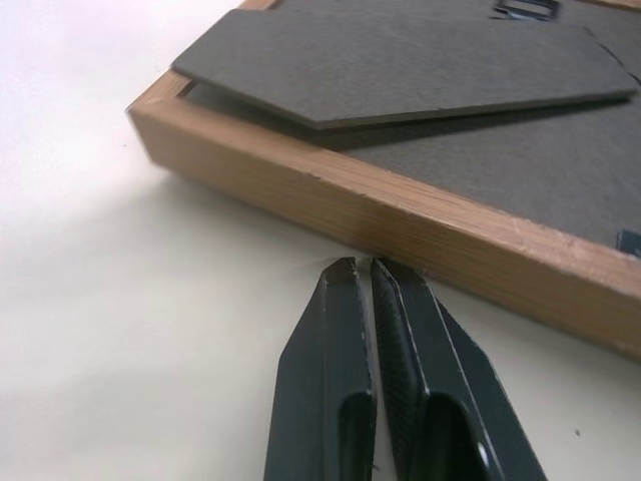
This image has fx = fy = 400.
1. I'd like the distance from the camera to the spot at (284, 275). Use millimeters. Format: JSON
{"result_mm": 107}
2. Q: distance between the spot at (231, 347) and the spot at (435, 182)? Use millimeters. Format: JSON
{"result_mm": 64}
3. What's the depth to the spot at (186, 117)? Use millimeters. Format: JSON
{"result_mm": 99}
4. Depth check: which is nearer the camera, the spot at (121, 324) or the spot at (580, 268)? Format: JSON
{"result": "spot at (580, 268)"}
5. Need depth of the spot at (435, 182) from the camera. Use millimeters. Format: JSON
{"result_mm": 95}
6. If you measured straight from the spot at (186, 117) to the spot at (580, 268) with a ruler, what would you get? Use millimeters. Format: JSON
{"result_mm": 94}
